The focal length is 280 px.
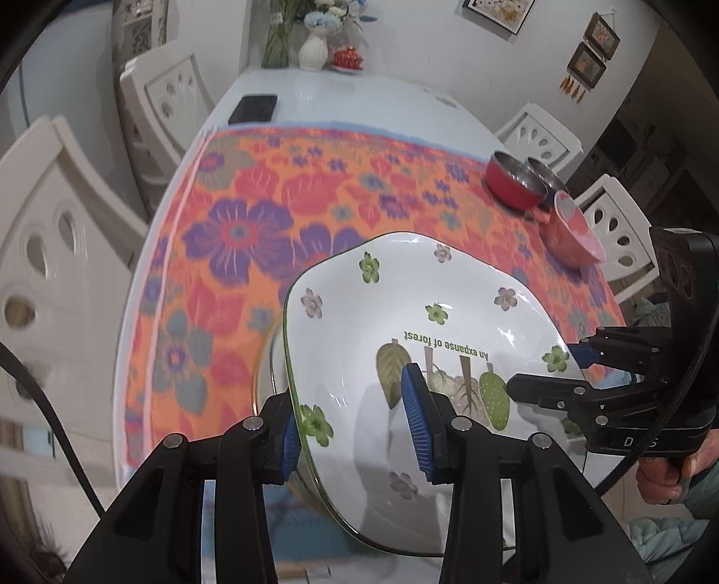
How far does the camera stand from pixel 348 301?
141 mm

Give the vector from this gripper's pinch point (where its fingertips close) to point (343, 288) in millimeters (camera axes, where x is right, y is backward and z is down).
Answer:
(-6, -10, -40)

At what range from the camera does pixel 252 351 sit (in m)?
0.195

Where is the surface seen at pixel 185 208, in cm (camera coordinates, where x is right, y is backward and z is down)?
(-18.6, -24.6, -9.9)

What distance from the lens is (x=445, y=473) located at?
65mm

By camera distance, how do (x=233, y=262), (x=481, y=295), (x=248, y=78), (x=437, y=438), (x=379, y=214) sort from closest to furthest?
(x=437, y=438) → (x=481, y=295) → (x=233, y=262) → (x=379, y=214) → (x=248, y=78)

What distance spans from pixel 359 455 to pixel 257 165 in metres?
0.340

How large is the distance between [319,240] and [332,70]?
2.755 feet

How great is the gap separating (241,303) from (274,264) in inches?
1.92

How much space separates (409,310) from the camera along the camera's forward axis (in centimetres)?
16.6

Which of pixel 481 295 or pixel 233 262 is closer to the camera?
pixel 481 295

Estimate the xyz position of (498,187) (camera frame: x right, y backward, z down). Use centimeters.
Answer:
(23.5, -38.8, -18.6)

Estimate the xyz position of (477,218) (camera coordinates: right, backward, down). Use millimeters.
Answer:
(176, -363, -119)

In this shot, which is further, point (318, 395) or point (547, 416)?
point (547, 416)

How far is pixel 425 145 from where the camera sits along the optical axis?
45.5cm

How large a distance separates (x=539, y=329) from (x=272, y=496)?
0.218 meters

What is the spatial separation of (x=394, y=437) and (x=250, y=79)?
2.790ft

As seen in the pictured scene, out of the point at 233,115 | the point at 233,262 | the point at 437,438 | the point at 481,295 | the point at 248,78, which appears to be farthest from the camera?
the point at 248,78

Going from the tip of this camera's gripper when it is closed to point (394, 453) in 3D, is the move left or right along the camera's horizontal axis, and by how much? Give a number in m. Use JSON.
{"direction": "right", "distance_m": 0.018}

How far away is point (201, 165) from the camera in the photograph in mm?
289

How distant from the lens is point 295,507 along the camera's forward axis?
14.4 cm

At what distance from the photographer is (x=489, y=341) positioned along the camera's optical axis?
0.171 metres

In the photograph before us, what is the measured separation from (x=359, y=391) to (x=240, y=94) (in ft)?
2.220

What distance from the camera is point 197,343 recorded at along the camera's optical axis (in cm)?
18.4

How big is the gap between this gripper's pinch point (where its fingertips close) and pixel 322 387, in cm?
2.6

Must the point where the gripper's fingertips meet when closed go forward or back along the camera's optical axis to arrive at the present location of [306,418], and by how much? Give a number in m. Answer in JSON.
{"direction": "back", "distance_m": 0.040}

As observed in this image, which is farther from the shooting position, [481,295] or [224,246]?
[224,246]
